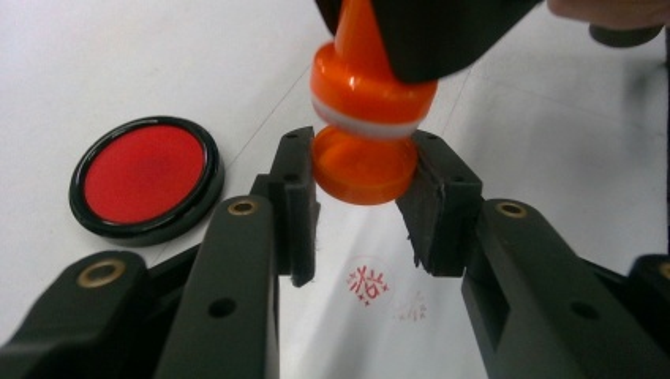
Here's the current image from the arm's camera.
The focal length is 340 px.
I'd like the distance from the camera to the white paper at (158, 63). Use centimeters. A rough figure will do. Answer in a sentence.
Answer: From where the picture was taken, the white paper at (158, 63) is about 22 centimeters away.
At what distance from the camera does the orange stamp at (364, 119) appear in centimeters? A rough figure will do. Answer in a sentence.
Answer: Relative to the camera, the orange stamp at (364, 119) sits at a depth of 7 centimeters.
Any idea how far the spot at (116, 239) is from the spot at (188, 185) in centimeters? A rough figure will do. Answer in a sentence.
Answer: Taking depth into account, the spot at (116, 239) and the spot at (188, 185) are 4 centimeters apart.
